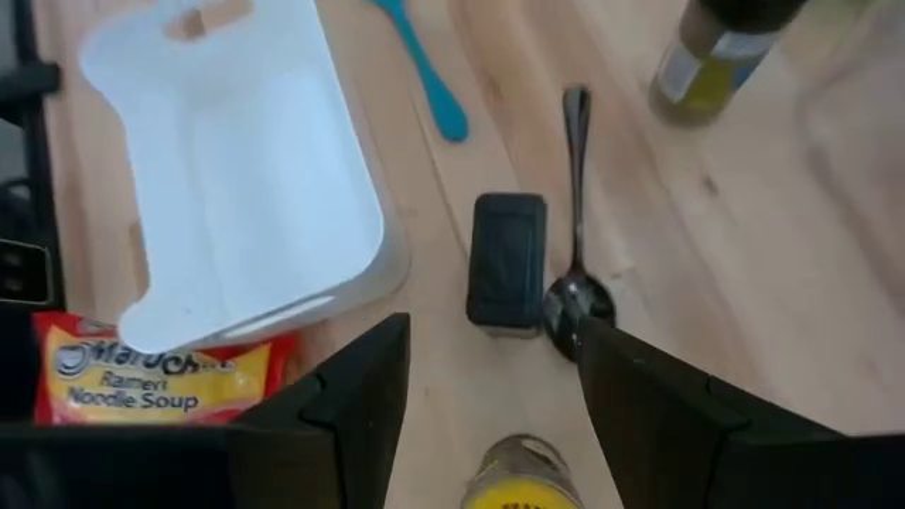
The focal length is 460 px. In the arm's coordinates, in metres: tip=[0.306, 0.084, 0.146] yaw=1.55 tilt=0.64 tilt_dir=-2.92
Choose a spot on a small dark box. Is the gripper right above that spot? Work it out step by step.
Small dark box: at (504, 308)
Where the gripper would land: (521, 357)
Gap right in the image ≈ -0.003 m
Gap up in the image ≈ 0.017 m
Image right, in the arm's axes = (cos(yaw), sin(yaw)) = (cos(1.55), sin(1.55)) = (0.021, 1.000)
Image up, in the arm's axes = (-sin(yaw), cos(yaw)) = (-1.000, 0.021)
Move = gap right × image right + gap up × image up = -0.003 × (0.021, 1.000) + 0.017 × (-1.000, 0.021) = (-0.017, -0.003) m
Goal = tip + move = (0.306, 0.084) + (-0.017, -0.003) = (0.289, 0.081) m
Distance to move = √((-0.017)² + (-0.003)²) = 0.017 m
Lined up (within 0.02 m)? 0.017 < 0.02, so yes
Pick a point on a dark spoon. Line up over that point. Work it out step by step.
Dark spoon: at (576, 297)
Where the gripper would land: (521, 357)
Gap right in the image ≈ 0.031 m
Gap up in the image ≈ 0.032 m
Image right, in the arm's axes = (cos(yaw), sin(yaw)) = (cos(1.55), sin(1.55)) = (0.021, 1.000)
Image up, in the arm's axes = (-sin(yaw), cos(yaw)) = (-1.000, 0.021)
Move = gap right × image right + gap up × image up = 0.031 × (0.021, 1.000) + 0.032 × (-1.000, 0.021) = (-0.031, 0.032) m
Goal = tip + move = (0.306, 0.084) + (-0.031, 0.032) = (0.275, 0.116) m
Distance to move = √((-0.031)² + 0.032²) = 0.045 m
Already lined up (within 0.02 m)? 0.045 ≥ 0.02, so no
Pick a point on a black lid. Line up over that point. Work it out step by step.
Black lid: at (752, 21)
Where the gripper would land: (521, 357)
Gap right in the image ≈ 0.104 m
Gap up in the image ≈ 0.133 m
Image right, in the arm's axes = (cos(yaw), sin(yaw)) = (cos(1.55), sin(1.55)) = (0.021, 1.000)
Image up, in the arm's axes = (-sin(yaw), cos(yaw)) = (-1.000, 0.021)
Move = gap right × image right + gap up × image up = 0.104 × (0.021, 1.000) + 0.133 × (-1.000, 0.021) = (-0.131, 0.107) m
Goal = tip + move = (0.306, 0.084) + (-0.131, 0.107) = (0.175, 0.191) m
Distance to move = √((-0.131)² + 0.107²) = 0.169 m
Already lined up (within 0.02 m)? 0.169 ≥ 0.02, so no
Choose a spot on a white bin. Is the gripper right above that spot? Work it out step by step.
White bin: at (275, 245)
Where the gripper would land: (521, 357)
Gap right in the image ≈ -0.158 m
Gap up in the image ≈ 0.073 m
Image right, in the arm's axes = (cos(yaw), sin(yaw)) = (cos(1.55), sin(1.55)) = (0.021, 1.000)
Image up, in the arm's axes = (-sin(yaw), cos(yaw)) = (-1.000, 0.021)
Move = gap right × image right + gap up × image up = -0.158 × (0.021, 1.000) + 0.073 × (-1.000, 0.021) = (-0.076, -0.156) m
Goal = tip + move = (0.306, 0.084) + (-0.076, -0.156) = (0.230, -0.072) m
Distance to move = √((-0.076)² + (-0.156)²) = 0.174 m
Lined up (within 0.02 m)? 0.174 ≥ 0.02, so no
